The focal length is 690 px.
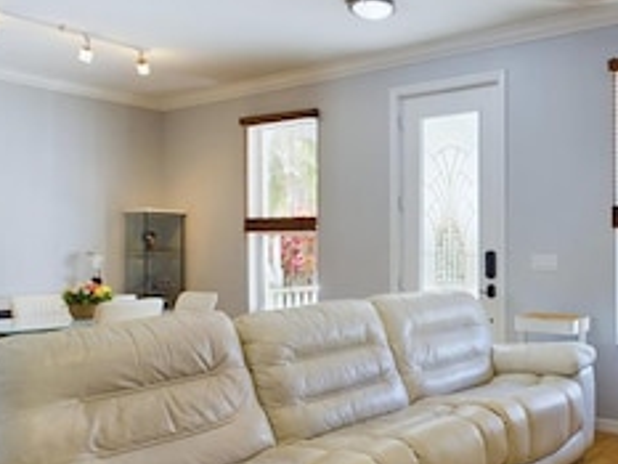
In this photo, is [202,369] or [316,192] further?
[316,192]

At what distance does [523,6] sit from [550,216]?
50.3 inches

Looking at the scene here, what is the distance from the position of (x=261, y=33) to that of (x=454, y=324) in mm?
2518

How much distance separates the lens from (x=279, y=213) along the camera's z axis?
6156mm

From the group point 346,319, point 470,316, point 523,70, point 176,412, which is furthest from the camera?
point 523,70

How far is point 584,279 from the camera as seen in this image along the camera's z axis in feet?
13.1

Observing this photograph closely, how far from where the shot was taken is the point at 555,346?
3.54 meters

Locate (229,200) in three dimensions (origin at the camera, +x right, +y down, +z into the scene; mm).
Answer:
(-607, -263, 6550)

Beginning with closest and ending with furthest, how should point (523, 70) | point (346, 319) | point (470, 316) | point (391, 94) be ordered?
1. point (346, 319)
2. point (470, 316)
3. point (523, 70)
4. point (391, 94)

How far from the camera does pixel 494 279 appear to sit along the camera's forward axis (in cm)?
448

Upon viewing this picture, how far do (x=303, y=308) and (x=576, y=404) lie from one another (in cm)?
145

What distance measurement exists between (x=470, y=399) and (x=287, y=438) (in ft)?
2.91

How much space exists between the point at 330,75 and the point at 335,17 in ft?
3.83

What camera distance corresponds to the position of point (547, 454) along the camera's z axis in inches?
118

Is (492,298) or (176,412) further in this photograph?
(492,298)

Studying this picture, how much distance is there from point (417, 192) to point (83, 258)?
3131 mm

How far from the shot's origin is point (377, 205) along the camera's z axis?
17.2ft

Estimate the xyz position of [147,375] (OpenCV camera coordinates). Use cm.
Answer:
(-48, 47, 242)

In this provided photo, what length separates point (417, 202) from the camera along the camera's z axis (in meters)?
5.02

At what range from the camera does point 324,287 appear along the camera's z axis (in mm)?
5662

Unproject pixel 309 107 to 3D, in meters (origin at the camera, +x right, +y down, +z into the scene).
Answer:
(0.07, -0.99, 5.83)

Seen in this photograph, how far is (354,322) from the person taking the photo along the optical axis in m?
3.09

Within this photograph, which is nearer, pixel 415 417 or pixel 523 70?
pixel 415 417
